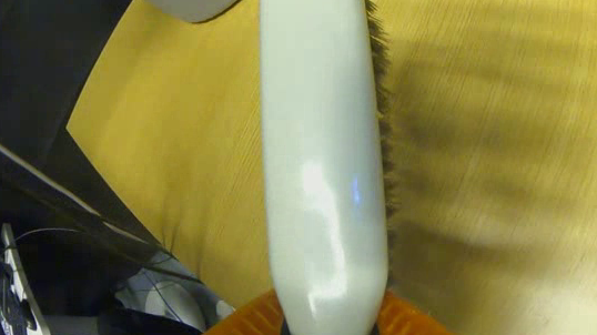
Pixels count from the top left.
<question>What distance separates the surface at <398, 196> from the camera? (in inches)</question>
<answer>10.0 inches</answer>
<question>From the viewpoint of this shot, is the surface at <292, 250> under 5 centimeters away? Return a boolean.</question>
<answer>false</answer>
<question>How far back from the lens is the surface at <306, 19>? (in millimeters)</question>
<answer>105 millimeters</answer>
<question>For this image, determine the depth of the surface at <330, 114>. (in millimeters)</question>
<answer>101 millimeters</answer>
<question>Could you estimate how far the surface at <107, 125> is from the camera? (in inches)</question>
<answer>21.4 inches</answer>
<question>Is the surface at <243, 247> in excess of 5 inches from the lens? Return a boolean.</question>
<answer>true</answer>
